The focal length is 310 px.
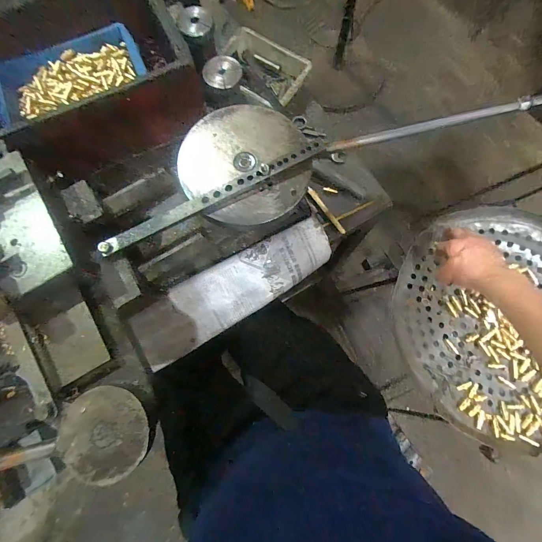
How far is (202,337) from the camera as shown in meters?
0.549

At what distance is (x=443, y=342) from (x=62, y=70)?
2.722 ft

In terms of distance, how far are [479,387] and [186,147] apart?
0.601 metres

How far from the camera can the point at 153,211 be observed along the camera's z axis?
481 millimetres

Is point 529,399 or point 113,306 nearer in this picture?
point 113,306

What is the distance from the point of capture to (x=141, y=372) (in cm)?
38.3

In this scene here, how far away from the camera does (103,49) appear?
1.817ft

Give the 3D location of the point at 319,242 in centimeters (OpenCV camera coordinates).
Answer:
(8.6, -5.0, 54.0)

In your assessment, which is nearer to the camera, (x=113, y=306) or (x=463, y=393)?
(x=113, y=306)

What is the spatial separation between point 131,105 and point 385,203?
0.467m

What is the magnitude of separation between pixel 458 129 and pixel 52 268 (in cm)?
150.1

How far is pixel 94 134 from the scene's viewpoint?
51.3 cm

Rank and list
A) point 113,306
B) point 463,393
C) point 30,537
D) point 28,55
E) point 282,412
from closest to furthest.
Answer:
point 113,306 → point 282,412 → point 463,393 → point 28,55 → point 30,537

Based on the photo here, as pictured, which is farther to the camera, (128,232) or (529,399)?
(529,399)

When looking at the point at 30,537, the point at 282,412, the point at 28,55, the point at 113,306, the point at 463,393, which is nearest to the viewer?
the point at 113,306

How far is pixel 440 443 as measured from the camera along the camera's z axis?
1.041m

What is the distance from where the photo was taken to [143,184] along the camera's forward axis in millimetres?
456

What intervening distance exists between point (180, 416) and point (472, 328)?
523 mm

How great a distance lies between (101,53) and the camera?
0.552m

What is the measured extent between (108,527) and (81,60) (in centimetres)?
144.1

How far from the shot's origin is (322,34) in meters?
1.403

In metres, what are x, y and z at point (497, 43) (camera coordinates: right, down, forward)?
(1.130, -1.137, 1.536)

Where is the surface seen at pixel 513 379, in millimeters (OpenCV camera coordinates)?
(408, 182, 517)
